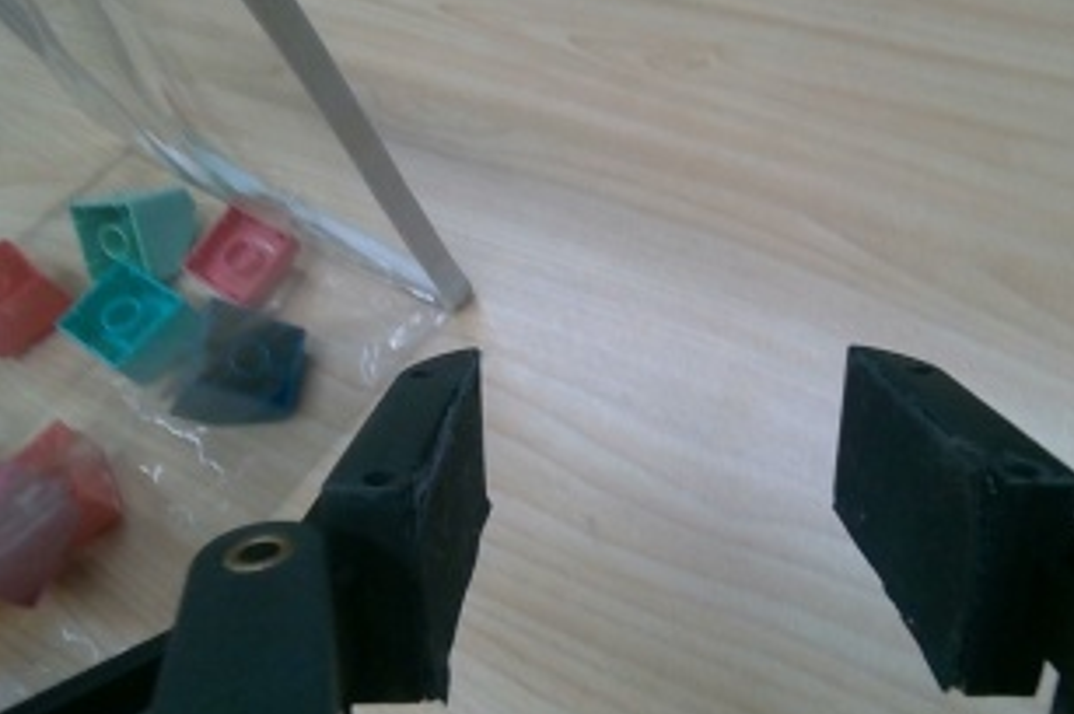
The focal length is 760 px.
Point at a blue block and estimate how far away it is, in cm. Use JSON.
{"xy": [138, 323], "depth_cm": 25.1}
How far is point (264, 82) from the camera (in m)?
0.355
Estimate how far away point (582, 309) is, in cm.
26.2
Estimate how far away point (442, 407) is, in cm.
8.7
